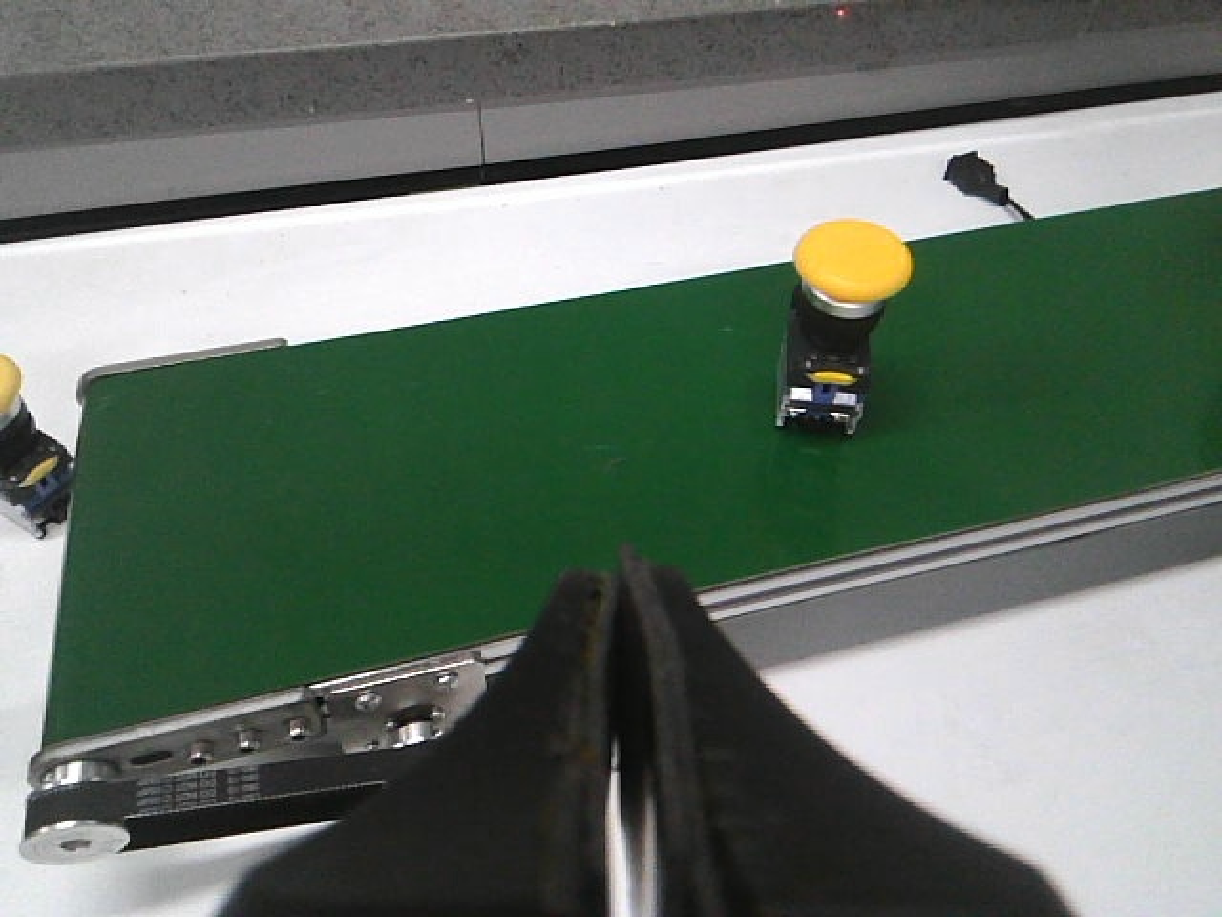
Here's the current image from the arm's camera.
Quick check: width of the yellow button at (850, 258)? Answer in centimeters. Return JSON.
Answer:
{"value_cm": 3.7}
